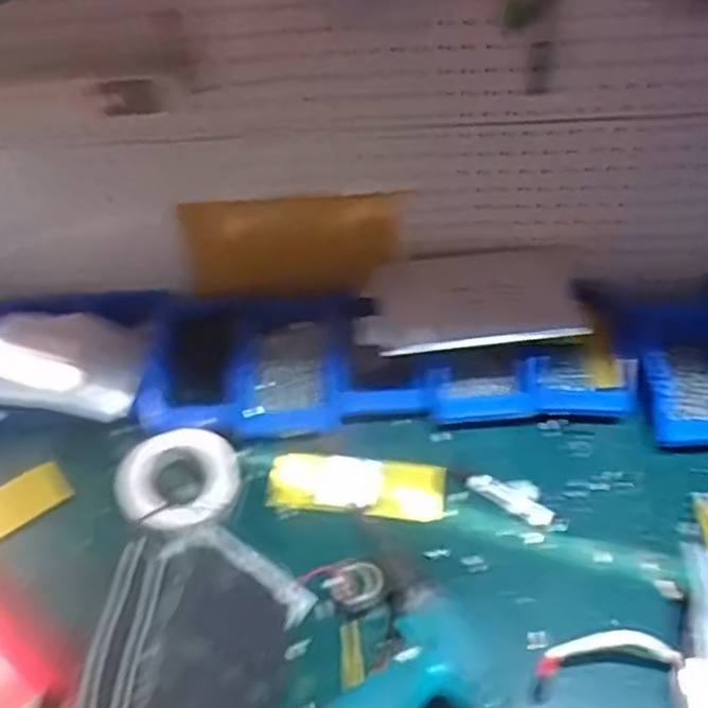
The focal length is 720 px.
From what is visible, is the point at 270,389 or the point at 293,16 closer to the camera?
the point at 293,16

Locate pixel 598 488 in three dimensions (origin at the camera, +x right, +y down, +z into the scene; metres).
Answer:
(0.284, 0.156, 0.836)

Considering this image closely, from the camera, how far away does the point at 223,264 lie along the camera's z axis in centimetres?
95.3

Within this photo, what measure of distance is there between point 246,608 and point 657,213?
689 mm

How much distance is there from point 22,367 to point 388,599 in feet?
1.733

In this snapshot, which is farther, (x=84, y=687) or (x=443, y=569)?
(x=443, y=569)

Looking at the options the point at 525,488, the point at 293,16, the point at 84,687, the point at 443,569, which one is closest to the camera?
the point at 84,687

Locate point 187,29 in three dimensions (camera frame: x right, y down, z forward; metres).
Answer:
(-0.159, -0.310, 0.686)

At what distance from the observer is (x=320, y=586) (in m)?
0.758

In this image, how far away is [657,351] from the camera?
0.944 metres

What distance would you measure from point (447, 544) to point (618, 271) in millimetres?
449

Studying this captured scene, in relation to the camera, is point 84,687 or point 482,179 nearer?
point 84,687

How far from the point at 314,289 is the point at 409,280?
0.131 metres

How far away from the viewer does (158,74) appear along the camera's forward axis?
70.5 cm

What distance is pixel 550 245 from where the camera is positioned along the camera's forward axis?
93.9 centimetres

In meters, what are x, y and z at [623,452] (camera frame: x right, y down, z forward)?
(0.323, 0.117, 0.861)

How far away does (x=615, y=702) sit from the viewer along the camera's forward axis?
2.207ft

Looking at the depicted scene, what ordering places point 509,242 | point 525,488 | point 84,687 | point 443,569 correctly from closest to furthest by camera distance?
point 84,687 < point 443,569 < point 525,488 < point 509,242

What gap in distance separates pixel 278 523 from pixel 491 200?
463 mm

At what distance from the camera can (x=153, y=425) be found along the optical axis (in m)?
0.895

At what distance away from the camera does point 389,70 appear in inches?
29.58

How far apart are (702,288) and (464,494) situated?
1.506 ft

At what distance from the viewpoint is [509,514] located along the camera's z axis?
811 mm
